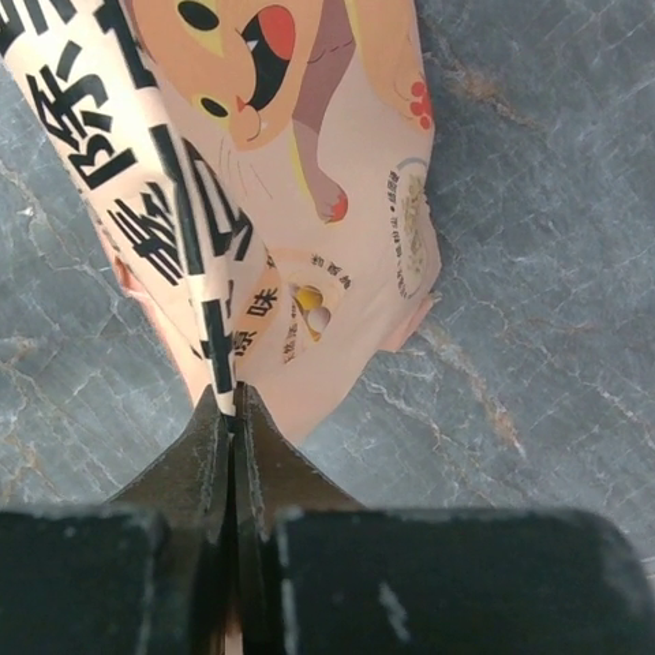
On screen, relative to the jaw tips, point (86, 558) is lower.
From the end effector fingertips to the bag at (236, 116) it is 75 millimetres.
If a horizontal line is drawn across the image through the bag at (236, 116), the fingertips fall below it.
